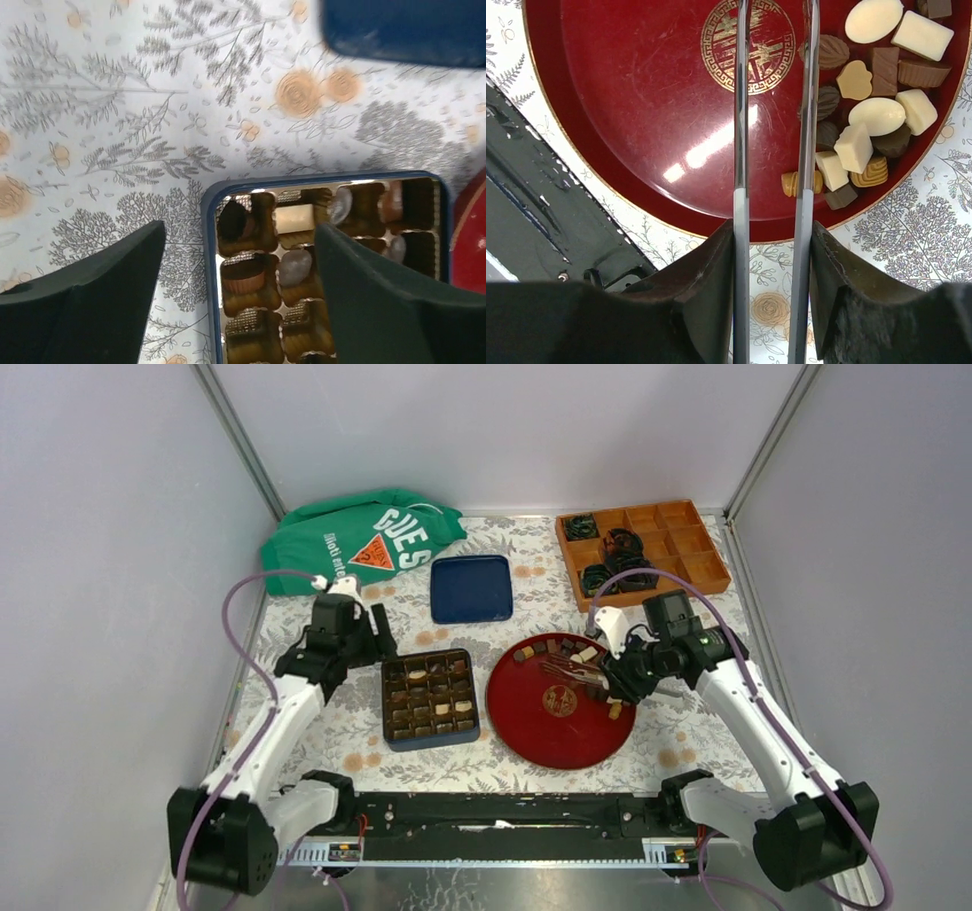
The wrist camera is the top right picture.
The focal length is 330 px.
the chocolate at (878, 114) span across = 2.7 cm
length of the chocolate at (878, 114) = 4.1 cm
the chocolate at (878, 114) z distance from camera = 23.8 cm
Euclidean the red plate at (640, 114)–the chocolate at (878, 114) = 18.4 cm
